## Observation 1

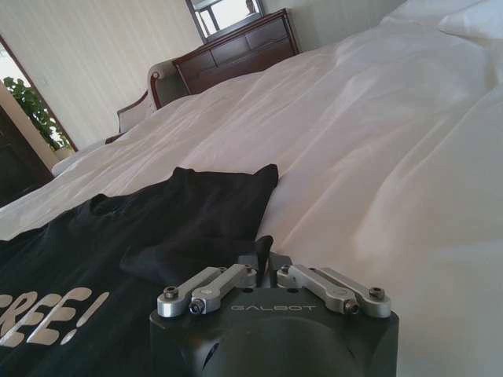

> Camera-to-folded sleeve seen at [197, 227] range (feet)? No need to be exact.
Approx. 1 foot
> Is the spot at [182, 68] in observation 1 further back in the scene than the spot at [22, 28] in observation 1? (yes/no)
No
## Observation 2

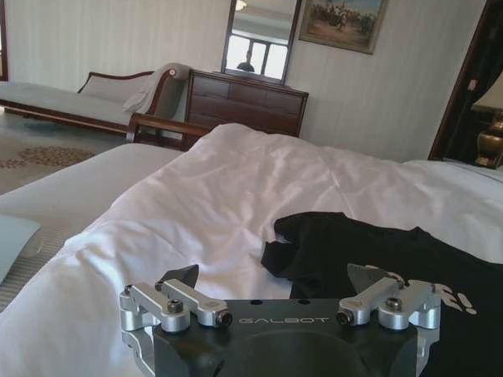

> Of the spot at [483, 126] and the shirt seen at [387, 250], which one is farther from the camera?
The spot at [483, 126]
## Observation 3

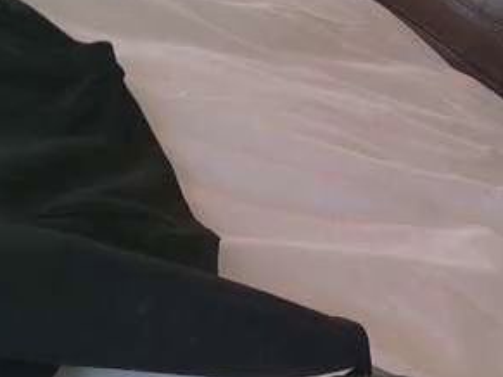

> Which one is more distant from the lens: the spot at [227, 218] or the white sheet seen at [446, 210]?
The white sheet seen at [446, 210]
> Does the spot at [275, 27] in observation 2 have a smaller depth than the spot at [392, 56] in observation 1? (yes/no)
No
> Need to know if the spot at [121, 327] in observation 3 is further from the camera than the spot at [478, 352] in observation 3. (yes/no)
No
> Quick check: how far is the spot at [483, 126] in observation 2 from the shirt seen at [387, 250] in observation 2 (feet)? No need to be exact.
Approx. 12 feet
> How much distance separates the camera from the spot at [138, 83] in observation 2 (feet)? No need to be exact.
Approx. 11 feet
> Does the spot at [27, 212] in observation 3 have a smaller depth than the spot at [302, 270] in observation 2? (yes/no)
Yes
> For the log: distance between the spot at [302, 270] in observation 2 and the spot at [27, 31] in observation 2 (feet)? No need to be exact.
Approx. 14 feet
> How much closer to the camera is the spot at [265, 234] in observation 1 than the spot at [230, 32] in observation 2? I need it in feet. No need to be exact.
10 feet
